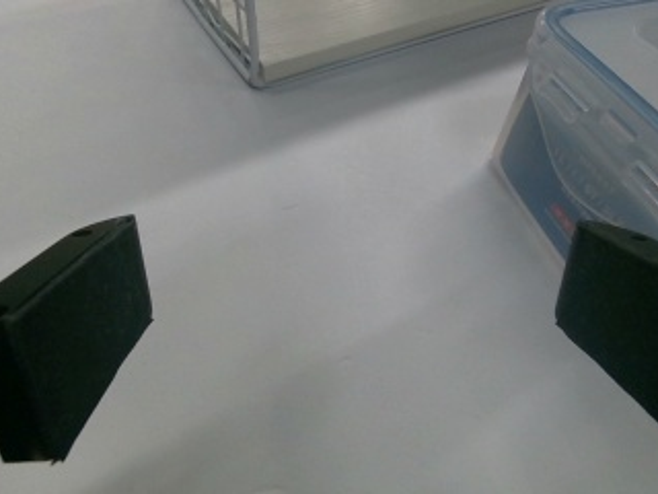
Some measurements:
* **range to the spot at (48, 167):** 19.3 cm
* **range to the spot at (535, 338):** 15.8 cm
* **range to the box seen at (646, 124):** 13.6 cm
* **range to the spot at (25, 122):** 21.0 cm
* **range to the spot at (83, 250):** 7.6 cm
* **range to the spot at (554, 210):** 17.9 cm
